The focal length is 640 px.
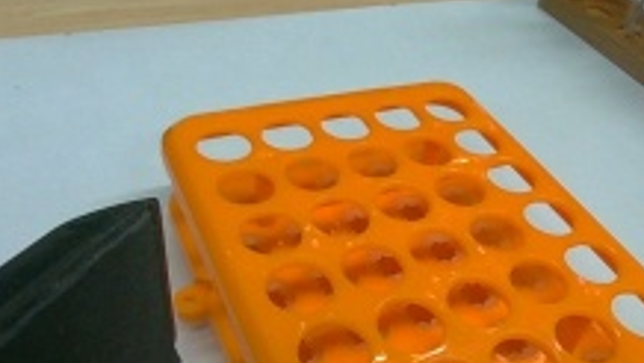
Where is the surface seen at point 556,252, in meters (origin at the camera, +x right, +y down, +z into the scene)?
(0.074, 0.022, 0.195)

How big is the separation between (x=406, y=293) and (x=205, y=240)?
0.060 metres

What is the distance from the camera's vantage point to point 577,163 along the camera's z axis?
316 mm

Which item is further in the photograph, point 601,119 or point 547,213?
point 601,119

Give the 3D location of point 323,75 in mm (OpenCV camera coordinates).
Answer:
(2, -58, 359)

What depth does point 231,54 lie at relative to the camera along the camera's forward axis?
36.5cm

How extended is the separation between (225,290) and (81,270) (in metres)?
0.107

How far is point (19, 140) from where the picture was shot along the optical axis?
29.4cm

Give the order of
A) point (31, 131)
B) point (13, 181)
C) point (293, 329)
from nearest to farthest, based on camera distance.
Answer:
point (293, 329) → point (13, 181) → point (31, 131)

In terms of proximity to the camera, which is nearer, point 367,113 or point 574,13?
point 367,113

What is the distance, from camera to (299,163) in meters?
0.221

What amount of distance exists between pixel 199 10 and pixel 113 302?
1.284 ft

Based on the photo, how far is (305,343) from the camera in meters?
0.166

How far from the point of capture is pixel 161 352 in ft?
0.291

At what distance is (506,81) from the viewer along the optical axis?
14.73 inches

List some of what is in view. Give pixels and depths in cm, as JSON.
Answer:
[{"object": "orange rack", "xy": [462, 323], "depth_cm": 17.2}]

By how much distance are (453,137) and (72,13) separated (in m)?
0.285

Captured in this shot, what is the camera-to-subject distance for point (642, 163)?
32.2 centimetres
